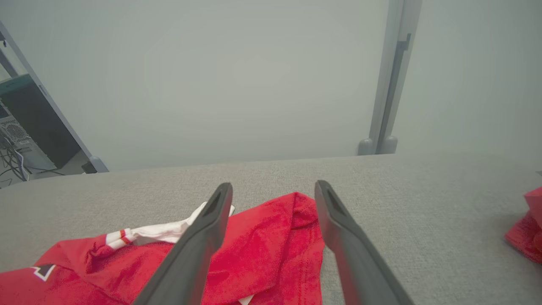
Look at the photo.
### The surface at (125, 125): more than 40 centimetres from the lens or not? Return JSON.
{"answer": true}

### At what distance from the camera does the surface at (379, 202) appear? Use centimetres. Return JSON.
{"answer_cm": 25.4}

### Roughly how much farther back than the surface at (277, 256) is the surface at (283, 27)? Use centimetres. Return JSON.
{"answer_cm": 27.8}

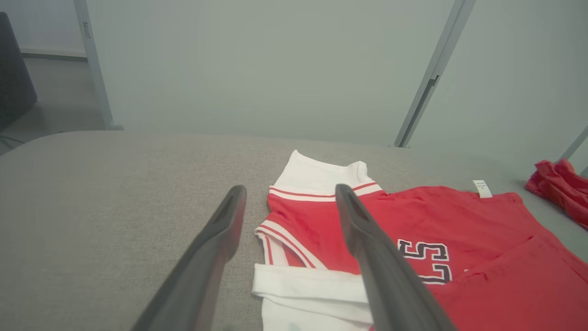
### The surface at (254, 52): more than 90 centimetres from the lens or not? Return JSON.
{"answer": false}

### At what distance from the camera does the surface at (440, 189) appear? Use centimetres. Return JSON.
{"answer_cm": 31.8}

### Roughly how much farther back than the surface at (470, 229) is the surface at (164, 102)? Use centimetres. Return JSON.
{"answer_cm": 36.6}

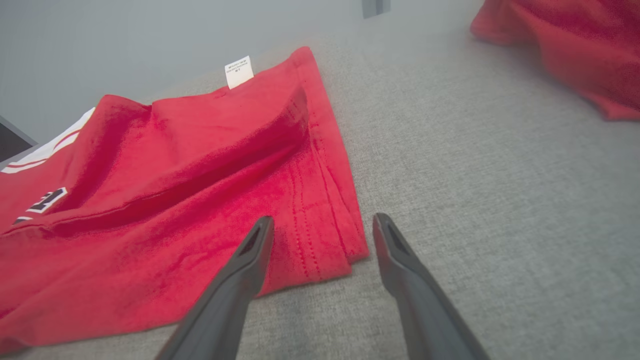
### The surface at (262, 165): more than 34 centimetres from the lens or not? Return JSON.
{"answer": false}

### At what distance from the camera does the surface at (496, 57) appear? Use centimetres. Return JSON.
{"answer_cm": 17.1}

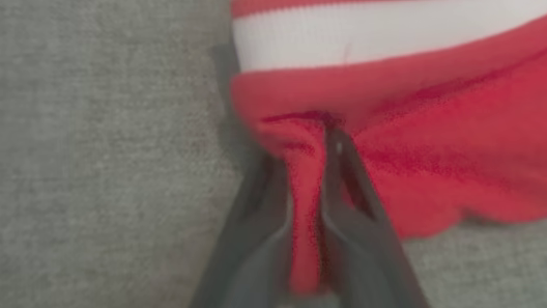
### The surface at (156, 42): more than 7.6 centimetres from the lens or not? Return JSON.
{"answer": true}

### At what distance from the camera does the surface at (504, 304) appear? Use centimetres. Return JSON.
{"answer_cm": 10.1}

